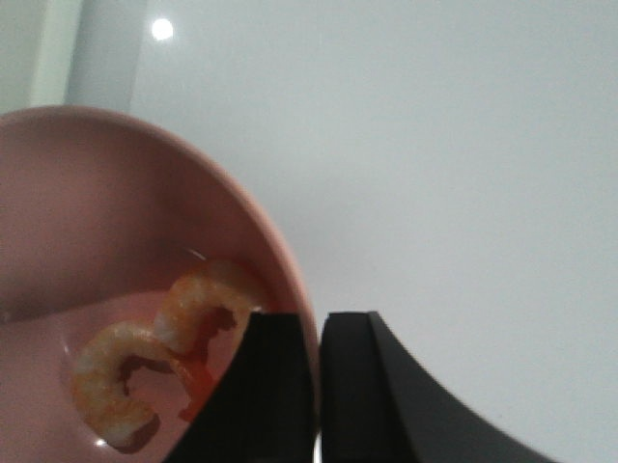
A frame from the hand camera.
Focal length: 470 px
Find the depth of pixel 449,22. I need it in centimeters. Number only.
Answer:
29.1
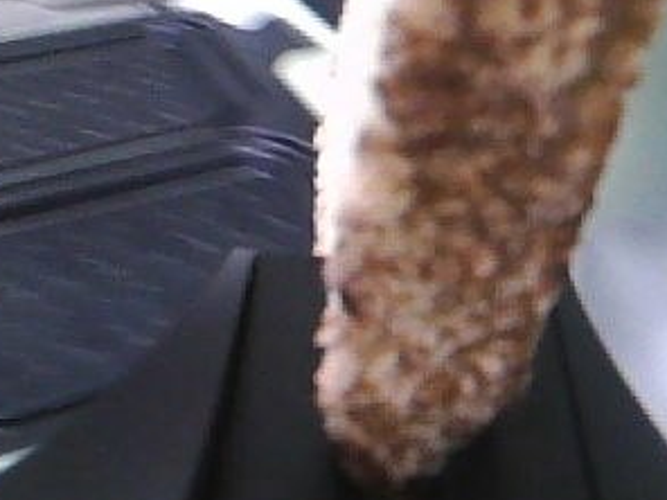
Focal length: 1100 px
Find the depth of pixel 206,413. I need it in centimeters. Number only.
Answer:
8.5
